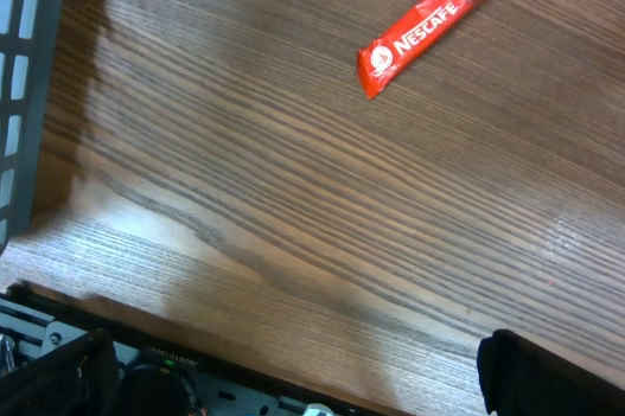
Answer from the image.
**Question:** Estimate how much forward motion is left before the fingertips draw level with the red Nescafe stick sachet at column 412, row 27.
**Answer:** 22.3 cm

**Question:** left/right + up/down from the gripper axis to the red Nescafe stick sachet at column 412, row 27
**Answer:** right: 7.5 cm, up: 7.1 cm

